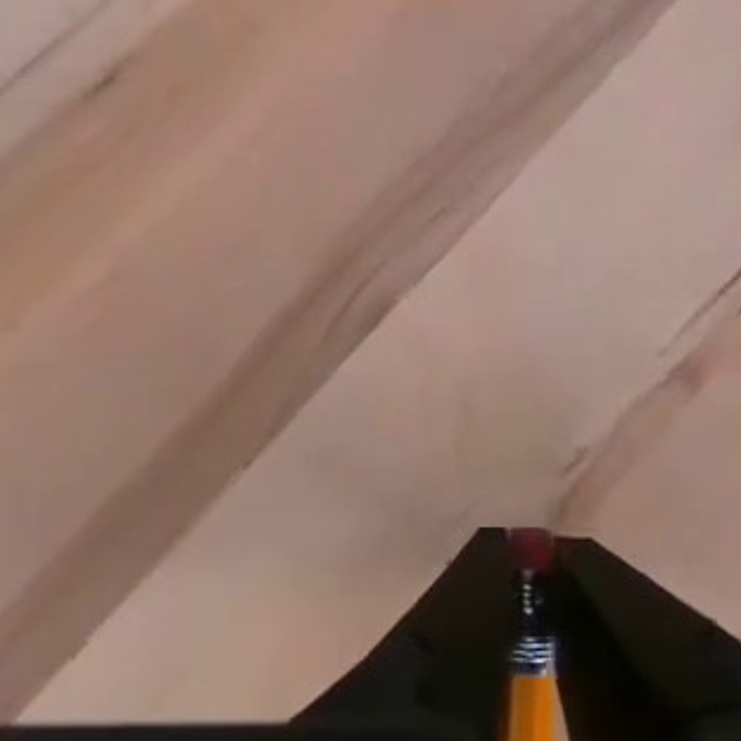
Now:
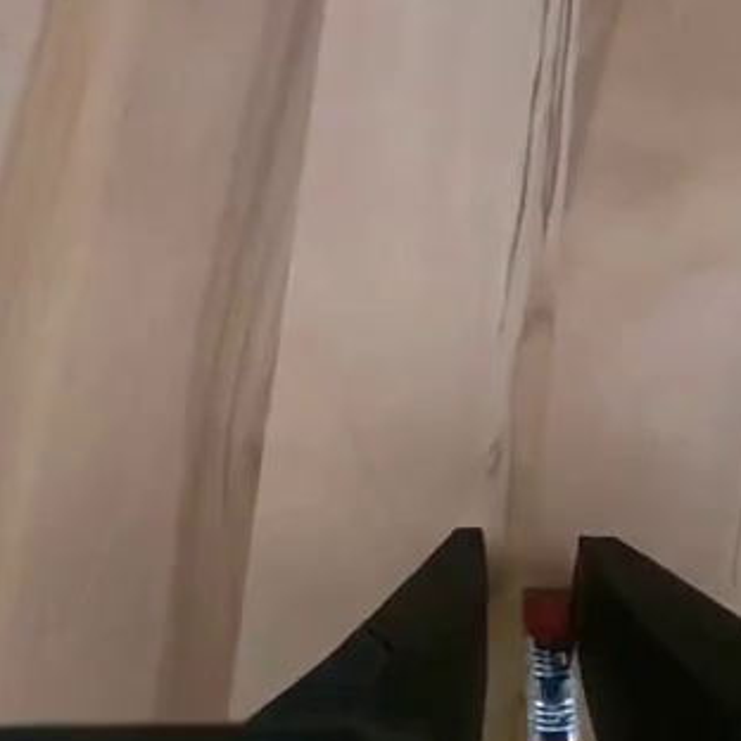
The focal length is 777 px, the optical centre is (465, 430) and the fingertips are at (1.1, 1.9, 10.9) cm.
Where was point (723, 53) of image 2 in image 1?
out of view
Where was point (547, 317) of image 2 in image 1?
[696, 380]
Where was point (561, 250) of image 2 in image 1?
out of view
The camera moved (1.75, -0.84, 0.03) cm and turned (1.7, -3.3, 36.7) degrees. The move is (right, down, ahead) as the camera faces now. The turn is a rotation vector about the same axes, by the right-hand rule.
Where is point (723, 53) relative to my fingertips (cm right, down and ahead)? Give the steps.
Same point in image 1: out of view, so can't triangulate
Estimated depth ≈ 10.8 cm
Right of the camera = (x - centre x) * depth / focal length = (723 - 465) * 10.8 / 777 = 3.6 cm
Down from the camera = (y - centre y) * depth / focal length = (53 - 430) * 10.8 / 777 = -5.2 cm
From the fingertips = (right, down, depth) - fingertips = (3.6, -5.2, 10.8) - (1.1, 1.9, 10.9) = (2.5, -7.1, -0.1) cm
Would closing now pinch that exact spot? no
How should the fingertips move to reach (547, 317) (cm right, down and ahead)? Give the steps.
Same point in image 1: (696, 380)
Lens distortion: small
With the camera's turn undone = (696, 380) rotated by (-1.7, 3.3, -36.7) degrees = (671, 257)
Disparity in x = 671 - 547 = 124 px
Pixels from centre = 671 - 465 = 206 px
Depth = (focal length * move right - pixels from centre * move ahead) / disparity = (777 * 1.75 - 206 * 0.03) / 124 = (1359.75 - 6.18) / 124 = 1353.57 / 124 = 10.9 cm
Right of the camera = (x - centre x) * depth / focal length = (547 - 465) * 10.9 / 777 = 1.2 cm
Down from the camera = (y - centre y) * depth / focal length = (317 - 430) * 10.9 / 777 = -1.6 cm
From the fingertips = (right, down, depth) - fingertips = (1.2, -1.6, 10.9) - (1.1, 1.9, 10.9) = (0.1, -3.5, 0.0) cm
Would closing now pinch that exact spot? no
